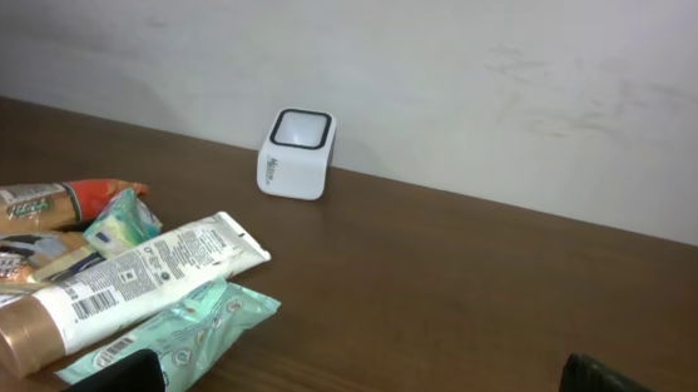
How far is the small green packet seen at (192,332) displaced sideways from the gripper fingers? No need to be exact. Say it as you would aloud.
Left: twelve centimetres.
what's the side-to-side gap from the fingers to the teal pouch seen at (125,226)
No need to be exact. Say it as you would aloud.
Left: twenty-one centimetres.
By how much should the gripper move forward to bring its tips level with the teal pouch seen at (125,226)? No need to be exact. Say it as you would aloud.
Twenty-six centimetres.
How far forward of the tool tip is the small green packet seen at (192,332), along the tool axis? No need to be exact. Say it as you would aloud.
Fifteen centimetres.
